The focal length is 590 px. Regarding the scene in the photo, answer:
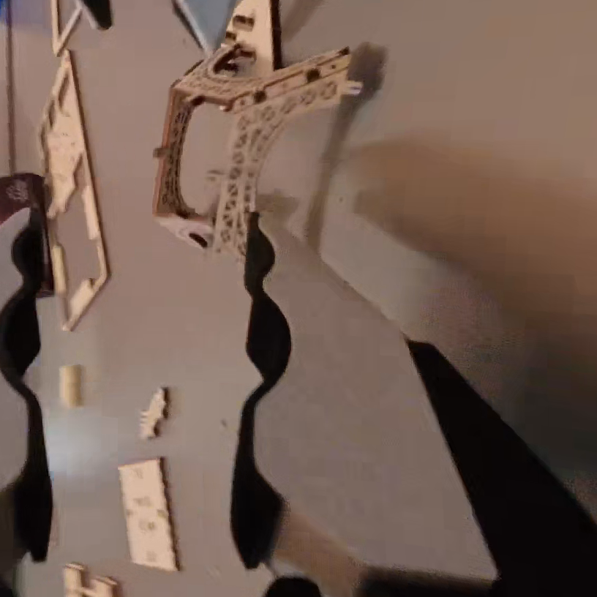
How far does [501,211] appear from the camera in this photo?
13.3 cm

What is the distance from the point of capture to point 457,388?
95mm

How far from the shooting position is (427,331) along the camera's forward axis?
148 millimetres

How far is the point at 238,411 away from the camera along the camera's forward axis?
0.691 ft

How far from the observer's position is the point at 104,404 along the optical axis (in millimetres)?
314

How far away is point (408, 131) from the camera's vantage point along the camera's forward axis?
150 mm
